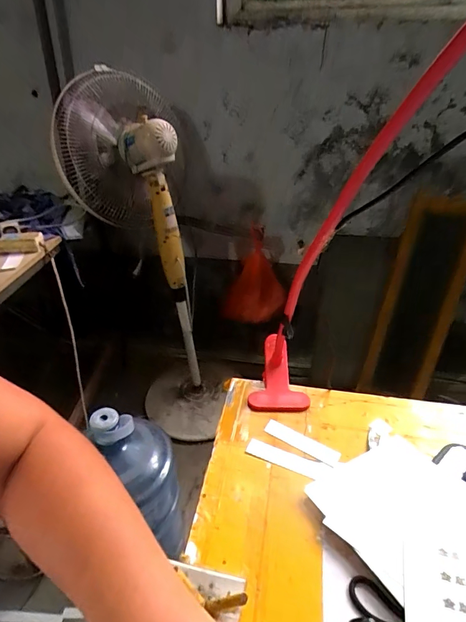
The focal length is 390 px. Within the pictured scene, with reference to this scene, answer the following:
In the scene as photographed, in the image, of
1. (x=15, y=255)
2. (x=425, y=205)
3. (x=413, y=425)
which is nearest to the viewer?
(x=413, y=425)

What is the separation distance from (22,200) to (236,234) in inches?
26.59

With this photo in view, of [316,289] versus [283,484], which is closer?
[283,484]

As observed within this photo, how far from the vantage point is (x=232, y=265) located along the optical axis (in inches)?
57.52

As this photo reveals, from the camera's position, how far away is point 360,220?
1.264 m

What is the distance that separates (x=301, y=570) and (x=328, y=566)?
22 millimetres

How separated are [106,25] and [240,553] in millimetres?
1262

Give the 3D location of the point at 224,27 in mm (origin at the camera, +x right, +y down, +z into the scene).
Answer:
(-28, -944, 1296)

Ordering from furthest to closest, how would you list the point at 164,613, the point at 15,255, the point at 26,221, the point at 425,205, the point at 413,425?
the point at 425,205 → the point at 26,221 → the point at 15,255 → the point at 413,425 → the point at 164,613

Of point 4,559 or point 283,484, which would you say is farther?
point 4,559

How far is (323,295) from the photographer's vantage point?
67.20 inches

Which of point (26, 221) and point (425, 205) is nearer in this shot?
point (26, 221)

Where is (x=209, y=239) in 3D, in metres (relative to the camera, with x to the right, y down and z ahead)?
(-0.088, -0.264, 1.425)

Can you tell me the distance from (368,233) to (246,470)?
3.614 ft

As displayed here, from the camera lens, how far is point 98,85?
1.059 m

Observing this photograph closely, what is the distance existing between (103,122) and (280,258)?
0.705 metres

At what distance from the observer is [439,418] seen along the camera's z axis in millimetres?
454

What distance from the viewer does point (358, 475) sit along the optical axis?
15.15 inches

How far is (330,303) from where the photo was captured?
1703 mm

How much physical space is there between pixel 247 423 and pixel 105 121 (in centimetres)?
100.0

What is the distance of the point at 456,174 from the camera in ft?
3.688

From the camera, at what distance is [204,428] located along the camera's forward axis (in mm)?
1302

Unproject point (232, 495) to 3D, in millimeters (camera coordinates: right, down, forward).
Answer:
(0, 176, 372)
